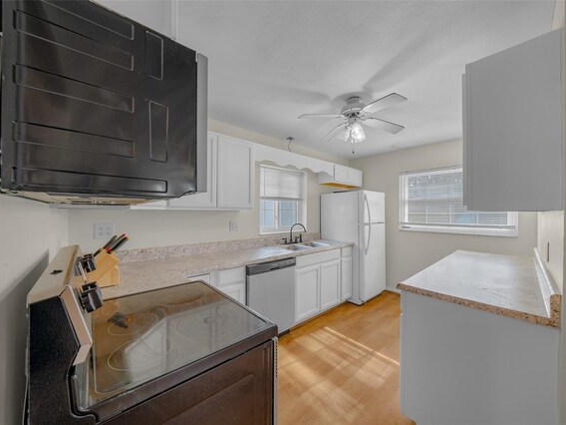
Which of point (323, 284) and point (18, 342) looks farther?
point (323, 284)

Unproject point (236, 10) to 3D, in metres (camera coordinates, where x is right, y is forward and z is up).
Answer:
(-0.25, 1.28, 1.06)

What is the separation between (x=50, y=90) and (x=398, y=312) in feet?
12.4

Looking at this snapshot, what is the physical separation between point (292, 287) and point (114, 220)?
1848 millimetres

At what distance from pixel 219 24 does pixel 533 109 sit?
1607 mm

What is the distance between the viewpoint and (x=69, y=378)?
1.58ft

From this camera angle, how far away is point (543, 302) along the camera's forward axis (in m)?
1.24

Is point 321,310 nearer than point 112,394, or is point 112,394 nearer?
point 112,394

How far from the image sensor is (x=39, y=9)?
1.49ft

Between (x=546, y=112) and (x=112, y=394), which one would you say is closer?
(x=112, y=394)

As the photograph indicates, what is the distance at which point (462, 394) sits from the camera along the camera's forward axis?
133 centimetres

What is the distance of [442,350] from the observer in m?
1.41

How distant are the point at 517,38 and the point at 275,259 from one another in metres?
2.38

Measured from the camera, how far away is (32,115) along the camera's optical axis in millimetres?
448

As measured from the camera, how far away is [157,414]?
0.59 meters

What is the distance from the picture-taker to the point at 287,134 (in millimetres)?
3230

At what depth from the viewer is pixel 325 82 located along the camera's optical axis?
195cm

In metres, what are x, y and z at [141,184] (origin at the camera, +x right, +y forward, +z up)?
(-0.35, 0.60, 0.07)

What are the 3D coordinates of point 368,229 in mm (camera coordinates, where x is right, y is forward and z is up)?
(1238, 3594, -256)

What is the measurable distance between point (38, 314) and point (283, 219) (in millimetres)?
3251

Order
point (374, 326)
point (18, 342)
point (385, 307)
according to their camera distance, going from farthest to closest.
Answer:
1. point (385, 307)
2. point (374, 326)
3. point (18, 342)

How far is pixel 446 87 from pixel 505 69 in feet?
3.23

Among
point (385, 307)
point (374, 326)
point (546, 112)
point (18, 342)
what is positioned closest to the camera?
point (18, 342)
